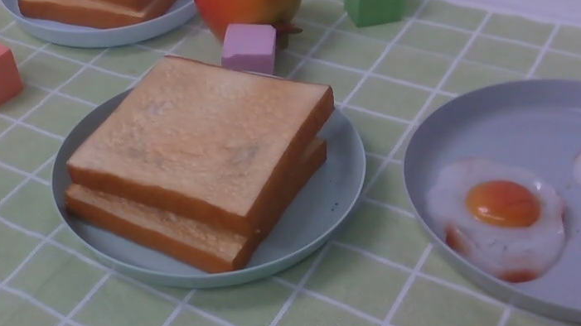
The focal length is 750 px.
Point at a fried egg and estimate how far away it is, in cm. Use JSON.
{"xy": [493, 206], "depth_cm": 41.1}
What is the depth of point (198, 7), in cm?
54.2
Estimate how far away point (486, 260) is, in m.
0.391
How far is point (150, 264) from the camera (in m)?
0.416
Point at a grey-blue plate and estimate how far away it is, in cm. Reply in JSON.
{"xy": [523, 123], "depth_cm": 46.8}
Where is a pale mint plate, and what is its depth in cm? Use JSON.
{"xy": [77, 36], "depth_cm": 57.1}
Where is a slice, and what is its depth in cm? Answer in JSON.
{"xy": [214, 249], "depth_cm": 39.7}
